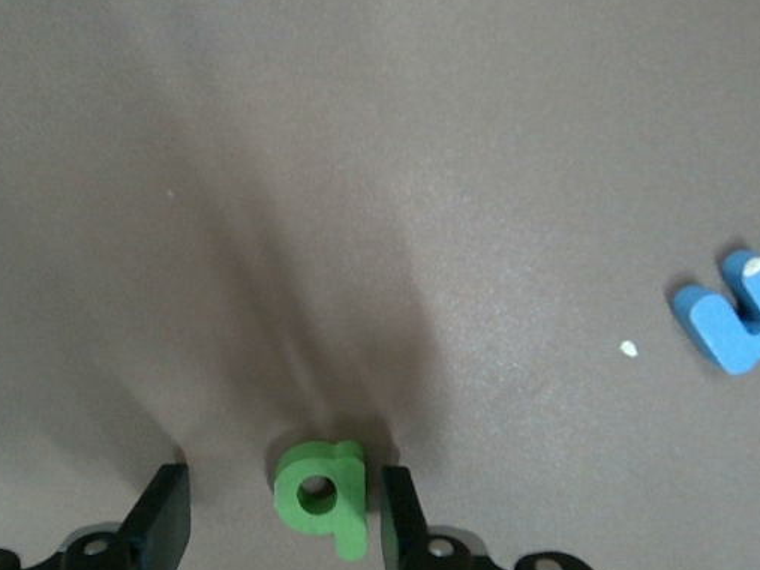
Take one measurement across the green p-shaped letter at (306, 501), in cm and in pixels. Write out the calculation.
True size ≈ 2.3 cm
Edge pixels: (275, 501), (365, 501)
Size in the image = 365 - 275 = 90 px
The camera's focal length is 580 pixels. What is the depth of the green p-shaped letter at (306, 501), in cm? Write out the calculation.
Depth = focal length × true size / size in the image = 580 × 2.3 / 90 = 14.8 cm
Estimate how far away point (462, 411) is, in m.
0.151
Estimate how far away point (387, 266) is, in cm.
14.0
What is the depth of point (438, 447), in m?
0.154
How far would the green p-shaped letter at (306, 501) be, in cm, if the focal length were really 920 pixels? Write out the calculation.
Depth = focal length × true size / size in the image = 920 × 2.3 / 90 = 23.5 cm
